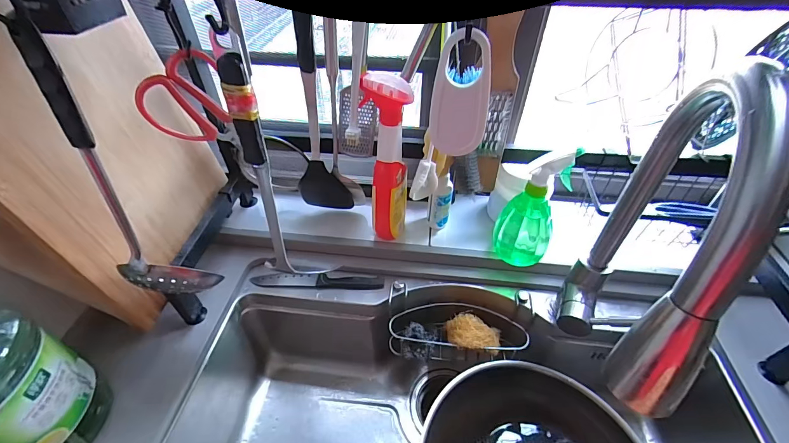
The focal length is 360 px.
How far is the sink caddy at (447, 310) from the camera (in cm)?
62.9
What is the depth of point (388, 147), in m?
0.524
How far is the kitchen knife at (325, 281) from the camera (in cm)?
62.4
